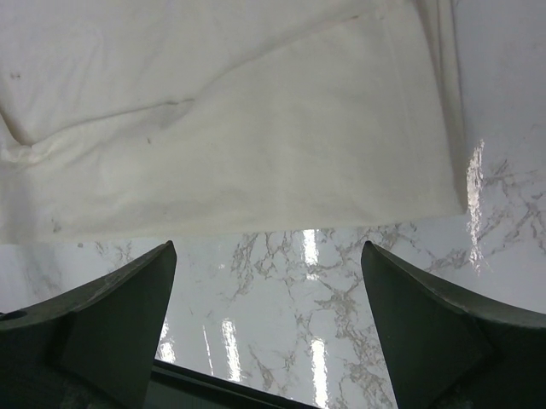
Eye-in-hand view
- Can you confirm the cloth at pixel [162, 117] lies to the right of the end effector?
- No.
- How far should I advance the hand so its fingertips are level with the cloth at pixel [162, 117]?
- 17.1 cm or so.
